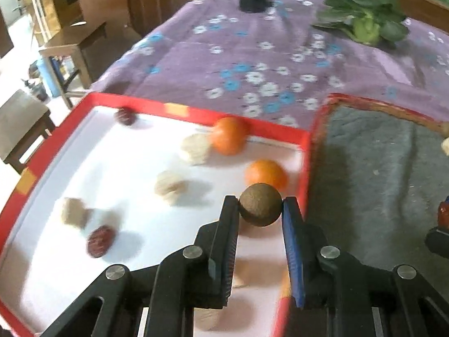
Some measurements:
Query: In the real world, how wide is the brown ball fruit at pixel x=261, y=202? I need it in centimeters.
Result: Around 2.0 centimeters
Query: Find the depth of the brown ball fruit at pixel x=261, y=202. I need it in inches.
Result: Around 4.5 inches
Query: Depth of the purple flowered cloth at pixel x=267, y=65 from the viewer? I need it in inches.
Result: Around 13.7 inches
